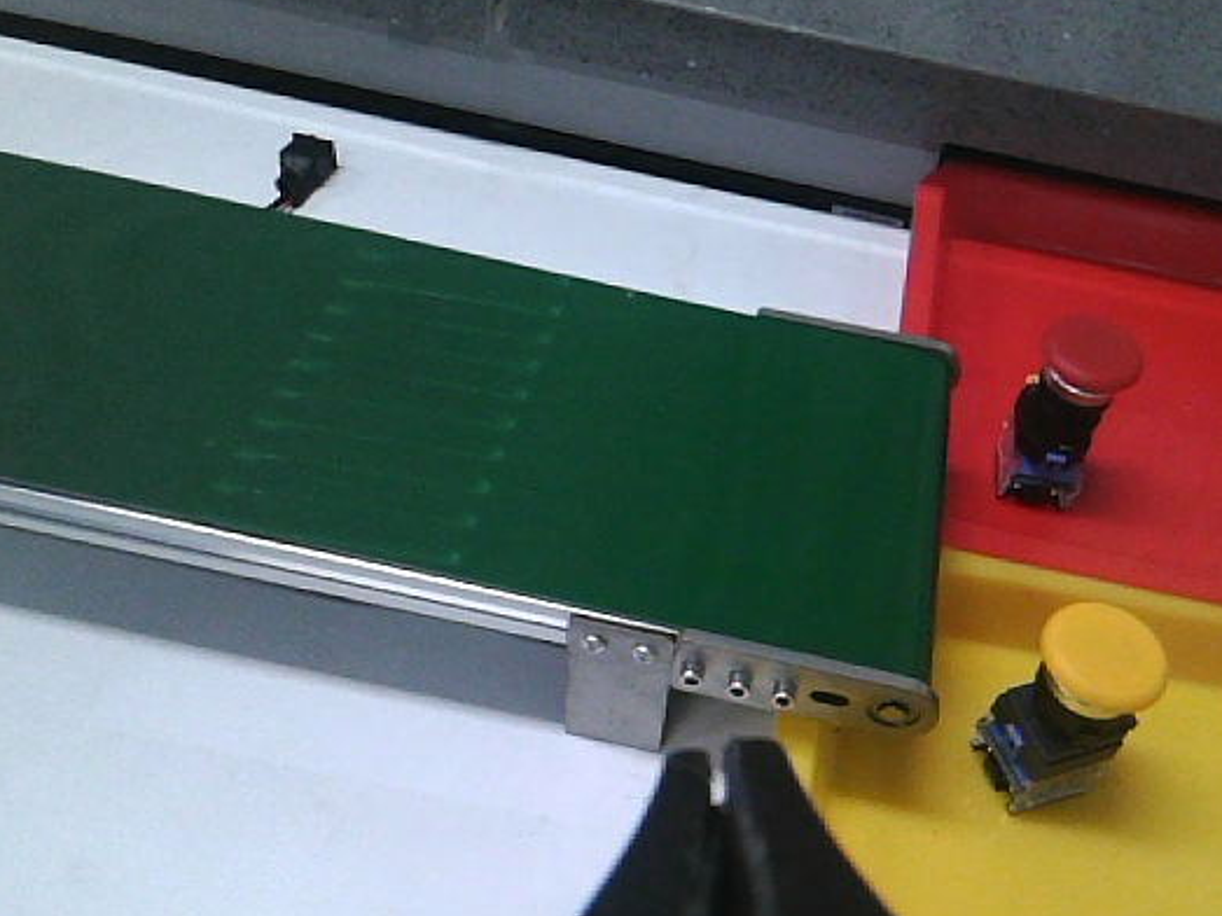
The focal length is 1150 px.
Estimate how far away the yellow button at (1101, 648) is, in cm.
36.0
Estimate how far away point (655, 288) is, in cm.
54.8
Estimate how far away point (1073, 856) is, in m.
0.385
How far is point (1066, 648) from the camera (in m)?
0.345
